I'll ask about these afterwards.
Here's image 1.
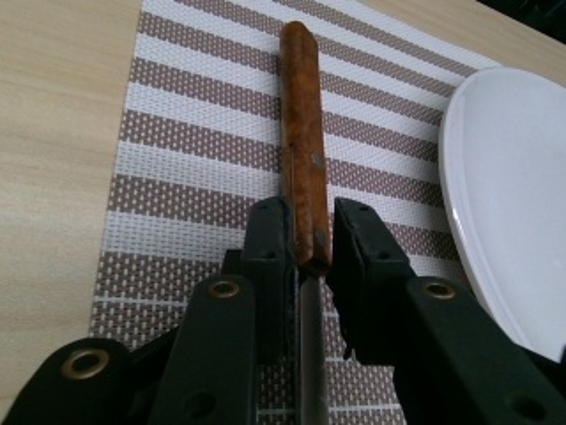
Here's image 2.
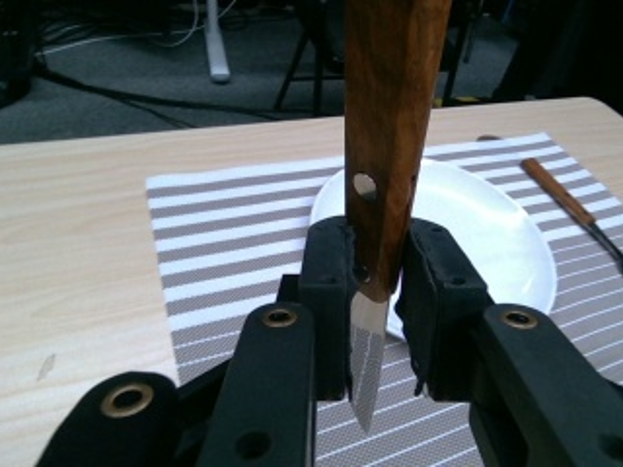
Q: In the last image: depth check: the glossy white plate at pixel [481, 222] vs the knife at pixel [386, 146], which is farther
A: glossy white plate
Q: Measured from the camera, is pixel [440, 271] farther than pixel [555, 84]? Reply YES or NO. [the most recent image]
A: NO
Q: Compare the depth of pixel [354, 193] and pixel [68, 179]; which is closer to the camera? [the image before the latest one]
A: pixel [68, 179]
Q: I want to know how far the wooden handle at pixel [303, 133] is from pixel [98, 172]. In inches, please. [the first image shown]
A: 2.3
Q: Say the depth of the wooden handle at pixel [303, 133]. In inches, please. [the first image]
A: 4.4
